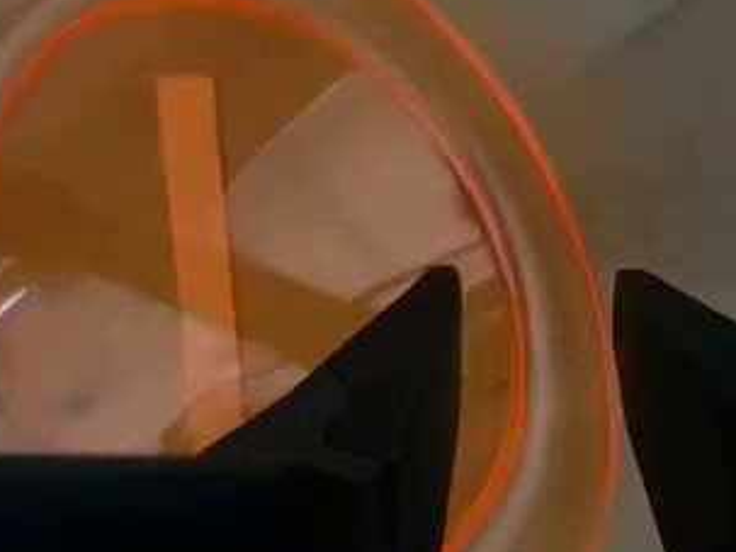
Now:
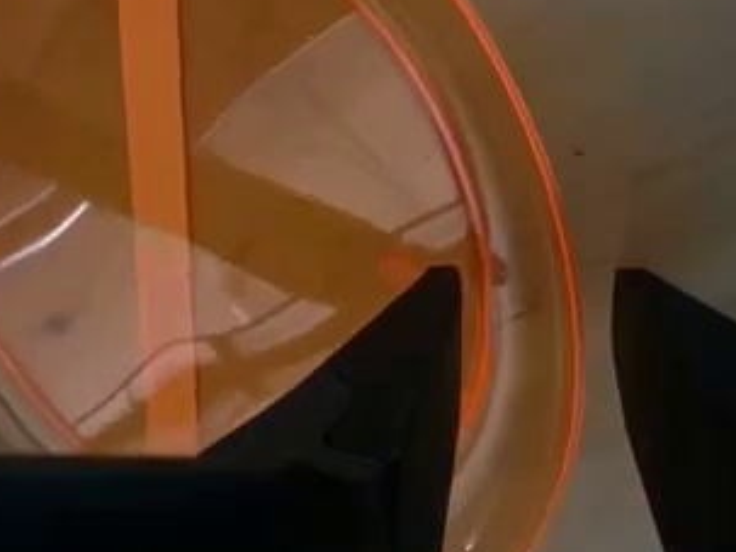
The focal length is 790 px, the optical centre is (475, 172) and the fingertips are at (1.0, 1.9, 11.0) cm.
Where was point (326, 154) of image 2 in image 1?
[360, 229]
